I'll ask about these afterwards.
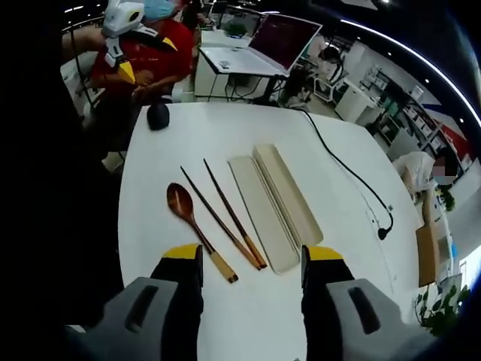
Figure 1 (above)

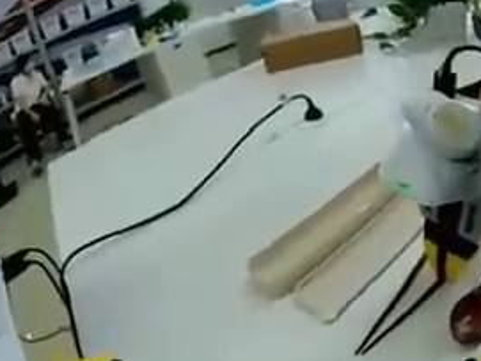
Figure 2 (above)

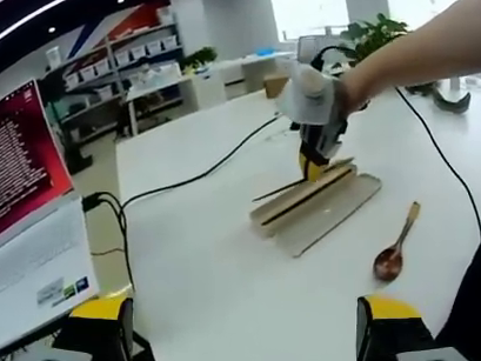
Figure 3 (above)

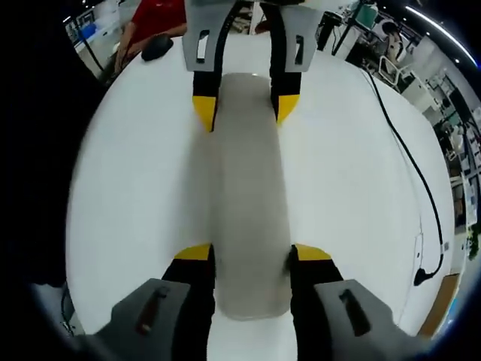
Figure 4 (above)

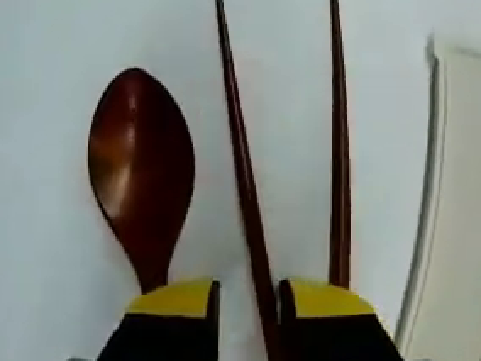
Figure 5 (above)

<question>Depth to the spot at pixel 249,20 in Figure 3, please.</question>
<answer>4.486 m</answer>
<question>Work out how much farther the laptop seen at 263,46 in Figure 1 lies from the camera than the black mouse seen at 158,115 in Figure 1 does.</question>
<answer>0.199 m</answer>
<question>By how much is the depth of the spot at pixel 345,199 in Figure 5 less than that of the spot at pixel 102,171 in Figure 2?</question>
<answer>0.714 m</answer>
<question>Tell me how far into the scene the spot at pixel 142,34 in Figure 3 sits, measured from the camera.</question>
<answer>4.436 m</answer>
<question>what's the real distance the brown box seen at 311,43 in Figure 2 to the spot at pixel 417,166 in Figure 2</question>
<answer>0.922 m</answer>
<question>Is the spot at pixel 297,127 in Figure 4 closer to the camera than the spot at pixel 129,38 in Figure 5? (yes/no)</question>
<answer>No</answer>
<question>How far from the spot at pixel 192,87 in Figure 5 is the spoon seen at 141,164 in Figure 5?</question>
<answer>0.039 m</answer>
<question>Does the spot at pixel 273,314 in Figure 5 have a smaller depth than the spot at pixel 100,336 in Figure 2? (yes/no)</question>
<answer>Yes</answer>
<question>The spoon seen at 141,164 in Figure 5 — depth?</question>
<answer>0.118 m</answer>
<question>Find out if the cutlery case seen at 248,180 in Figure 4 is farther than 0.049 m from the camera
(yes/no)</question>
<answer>Yes</answer>
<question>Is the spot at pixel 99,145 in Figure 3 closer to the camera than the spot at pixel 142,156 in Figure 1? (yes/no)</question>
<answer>No</answer>
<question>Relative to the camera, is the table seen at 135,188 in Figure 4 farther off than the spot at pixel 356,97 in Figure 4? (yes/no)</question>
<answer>No</answer>
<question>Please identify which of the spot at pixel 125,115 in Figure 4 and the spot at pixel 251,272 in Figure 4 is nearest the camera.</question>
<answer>The spot at pixel 251,272 in Figure 4</answer>
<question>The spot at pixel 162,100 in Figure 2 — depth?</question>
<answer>3.190 m</answer>
